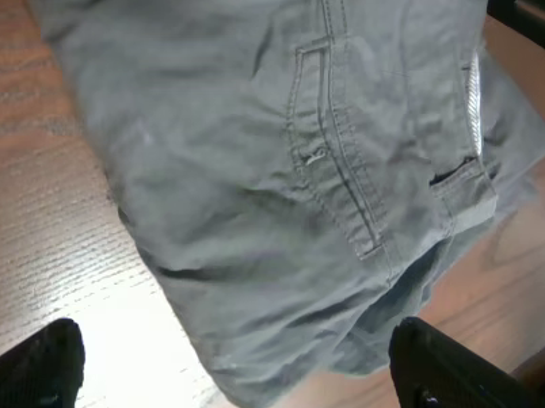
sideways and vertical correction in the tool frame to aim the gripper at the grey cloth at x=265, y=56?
right by 1.5 centimeters; up by 3.0 centimeters
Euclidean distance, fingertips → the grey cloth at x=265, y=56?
17.8 centimeters
